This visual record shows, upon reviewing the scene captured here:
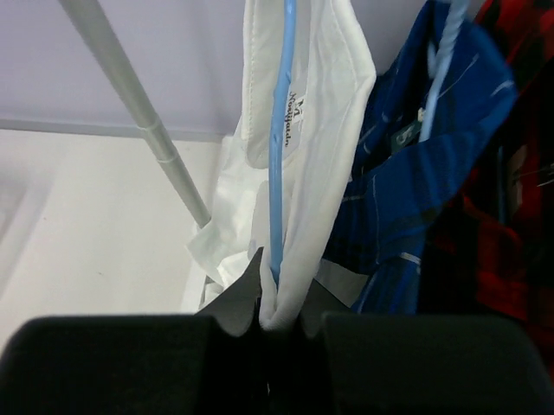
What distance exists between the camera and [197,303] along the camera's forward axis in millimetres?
519

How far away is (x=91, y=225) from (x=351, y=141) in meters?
0.62

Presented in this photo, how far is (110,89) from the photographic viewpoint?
58.9 centimetres

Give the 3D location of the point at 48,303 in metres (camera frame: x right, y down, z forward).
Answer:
(-0.379, 0.151, 0.547)

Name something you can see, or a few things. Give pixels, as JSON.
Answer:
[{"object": "light-blue hanger", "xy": [279, 130]}, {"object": "white cloth", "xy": [333, 130]}, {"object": "blue plaid shirt", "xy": [433, 164]}]

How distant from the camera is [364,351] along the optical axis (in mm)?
32

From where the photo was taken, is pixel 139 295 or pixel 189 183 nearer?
pixel 189 183

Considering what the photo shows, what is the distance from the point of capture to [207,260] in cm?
54.7

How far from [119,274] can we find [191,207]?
0.704 ft

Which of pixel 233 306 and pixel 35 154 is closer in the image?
pixel 233 306

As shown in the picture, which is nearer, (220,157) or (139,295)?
(139,295)

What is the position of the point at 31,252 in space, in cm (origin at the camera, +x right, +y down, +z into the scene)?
(-43.4, 7.3, 58.4)

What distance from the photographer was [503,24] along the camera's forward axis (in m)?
0.25

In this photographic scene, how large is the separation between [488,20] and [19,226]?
0.75 meters

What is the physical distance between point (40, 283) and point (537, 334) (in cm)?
66.4

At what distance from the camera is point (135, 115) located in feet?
0.92

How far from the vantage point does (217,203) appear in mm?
579

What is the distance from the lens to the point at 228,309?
82 millimetres
